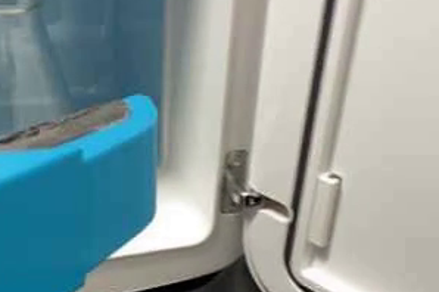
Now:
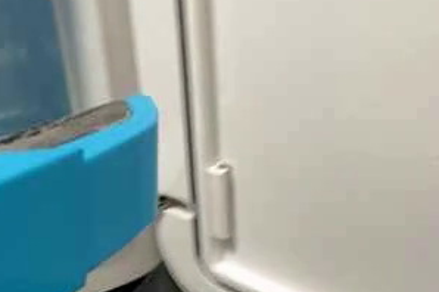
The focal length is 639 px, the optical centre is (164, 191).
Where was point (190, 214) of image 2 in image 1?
[287, 218]
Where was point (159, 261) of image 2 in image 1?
[239, 258]
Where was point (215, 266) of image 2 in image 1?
[303, 271]
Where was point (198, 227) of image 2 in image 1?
[293, 231]
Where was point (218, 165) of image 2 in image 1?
[329, 174]
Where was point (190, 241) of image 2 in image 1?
[282, 243]
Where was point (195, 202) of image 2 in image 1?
[295, 207]
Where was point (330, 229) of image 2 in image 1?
out of view
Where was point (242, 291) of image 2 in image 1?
out of view
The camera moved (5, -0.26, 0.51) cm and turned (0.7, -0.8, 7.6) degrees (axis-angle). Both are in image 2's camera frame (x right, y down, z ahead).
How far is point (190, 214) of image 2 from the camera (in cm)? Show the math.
In image 1: (287, 218)
Lens distortion: small
With the camera's turn undone = (287, 218) rotated by (-0.7, 0.8, -7.6) degrees = (299, 209)
Parallax in x = 299 - 190 = 109 px
Pixels from centre = 299 - 164 = 135 px
Depth = (focal length · move right - pixels from centre · move ahead) / parallax = (639 · 5 - 135 · 0.51) / 109 = (3195 - 68.85) / 109 = 3126.15 / 109 = 28.7 cm
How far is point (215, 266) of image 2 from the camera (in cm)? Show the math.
In image 1: (303, 271)
Lens distortion: small
With the camera's turn undone = (303, 271) rotated by (-0.7, 0.8, -7.6) degrees = (322, 259)
Parallax in x = 322 - 215 = 107 px
Pixels from centre = 322 - 164 = 158 px
Depth = (focal length · move right - pixels from centre · move ahead) / parallax = (639 · 5 - 158 · 0.51) / 107 = (3195 - 80.58) / 107 = 3114.42 / 107 = 29.1 cm
